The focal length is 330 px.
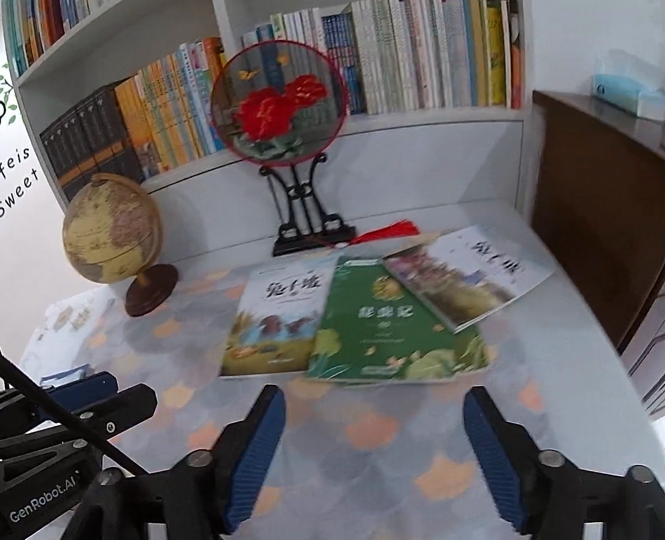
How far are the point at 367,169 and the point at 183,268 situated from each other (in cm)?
41.4

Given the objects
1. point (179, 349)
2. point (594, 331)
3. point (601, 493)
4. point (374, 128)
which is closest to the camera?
point (601, 493)

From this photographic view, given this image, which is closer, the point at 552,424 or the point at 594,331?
the point at 552,424

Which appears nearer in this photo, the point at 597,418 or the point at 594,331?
the point at 597,418

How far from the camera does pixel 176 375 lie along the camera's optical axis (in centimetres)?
41.5

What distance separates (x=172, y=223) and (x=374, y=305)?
454 millimetres

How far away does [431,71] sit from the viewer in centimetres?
49.9

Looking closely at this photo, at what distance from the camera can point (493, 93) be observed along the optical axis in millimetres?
512

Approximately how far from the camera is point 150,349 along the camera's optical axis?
46.5 cm

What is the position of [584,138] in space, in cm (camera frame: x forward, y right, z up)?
(36.5, 36.6, 21.3)

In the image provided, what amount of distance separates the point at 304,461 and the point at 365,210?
18.14 inches

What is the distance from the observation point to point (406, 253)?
48.2cm

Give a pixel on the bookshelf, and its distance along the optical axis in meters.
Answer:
(519, 113), 0.493 meters

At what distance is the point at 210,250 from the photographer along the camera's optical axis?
670 mm

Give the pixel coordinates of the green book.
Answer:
(395, 328)

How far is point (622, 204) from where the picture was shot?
0.32m

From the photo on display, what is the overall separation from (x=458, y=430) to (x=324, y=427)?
0.456 feet

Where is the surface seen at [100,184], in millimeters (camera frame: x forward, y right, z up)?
(442, -388, 151)

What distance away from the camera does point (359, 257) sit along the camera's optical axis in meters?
0.52
